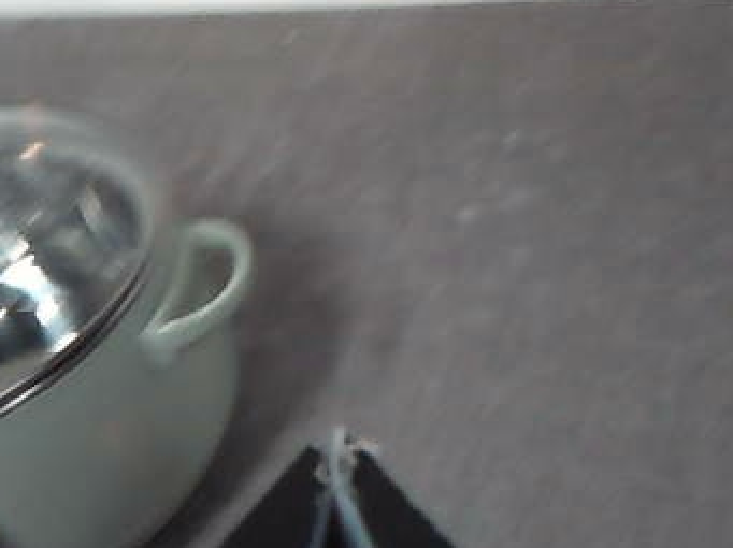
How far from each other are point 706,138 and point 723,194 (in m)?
0.055

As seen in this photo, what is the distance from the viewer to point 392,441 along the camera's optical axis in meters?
0.479

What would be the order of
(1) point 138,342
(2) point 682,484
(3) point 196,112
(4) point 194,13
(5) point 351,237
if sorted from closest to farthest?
(1) point 138,342 → (2) point 682,484 → (5) point 351,237 → (3) point 196,112 → (4) point 194,13

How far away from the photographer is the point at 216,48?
79.6cm

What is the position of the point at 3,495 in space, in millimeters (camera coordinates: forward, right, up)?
(370, -140, -85)

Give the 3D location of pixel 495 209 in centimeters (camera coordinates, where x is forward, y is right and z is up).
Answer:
(59.3, 7.9, 3.9)

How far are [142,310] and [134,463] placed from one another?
6.6 centimetres

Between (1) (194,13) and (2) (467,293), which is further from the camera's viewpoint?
(1) (194,13)

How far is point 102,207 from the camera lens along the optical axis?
0.480m

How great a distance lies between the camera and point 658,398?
1.544ft

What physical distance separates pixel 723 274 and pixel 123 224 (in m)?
0.314

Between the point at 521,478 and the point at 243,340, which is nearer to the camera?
the point at 521,478

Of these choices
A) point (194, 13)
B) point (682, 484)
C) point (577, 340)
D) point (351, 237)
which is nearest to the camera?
point (682, 484)

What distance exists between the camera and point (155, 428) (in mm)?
414

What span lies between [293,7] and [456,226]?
33.4 centimetres

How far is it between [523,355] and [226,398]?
0.155 metres

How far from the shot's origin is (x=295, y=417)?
0.499 meters

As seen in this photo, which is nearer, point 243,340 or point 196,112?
point 243,340

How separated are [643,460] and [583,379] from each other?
55mm

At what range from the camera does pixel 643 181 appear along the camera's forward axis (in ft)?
1.929

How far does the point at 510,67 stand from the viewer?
70.4 cm

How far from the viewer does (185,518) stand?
0.465 m

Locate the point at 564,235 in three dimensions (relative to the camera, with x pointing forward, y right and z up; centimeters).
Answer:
(56.7, 11.5, 2.3)
